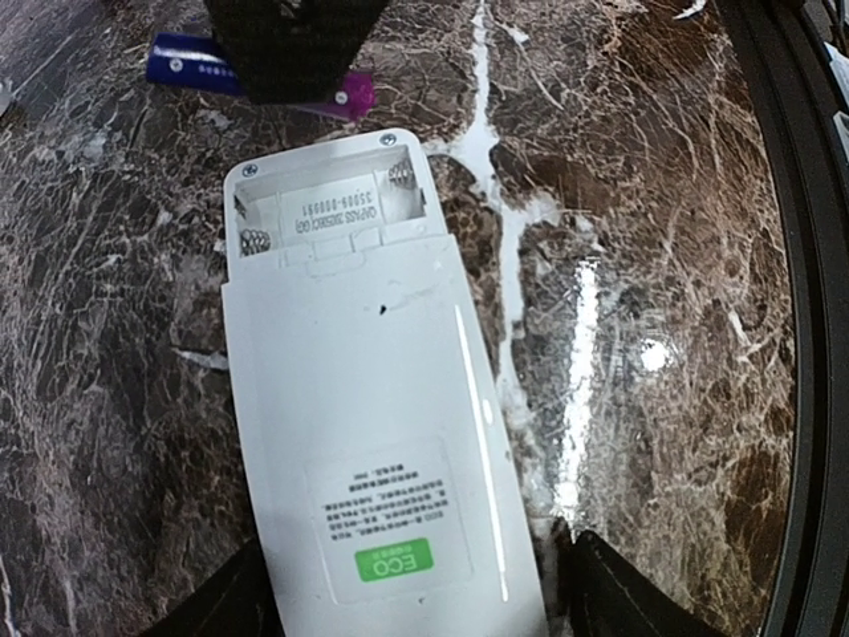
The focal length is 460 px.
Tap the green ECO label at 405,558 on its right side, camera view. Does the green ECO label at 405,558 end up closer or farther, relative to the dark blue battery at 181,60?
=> closer
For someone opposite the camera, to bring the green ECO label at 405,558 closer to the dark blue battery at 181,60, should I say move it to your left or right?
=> right
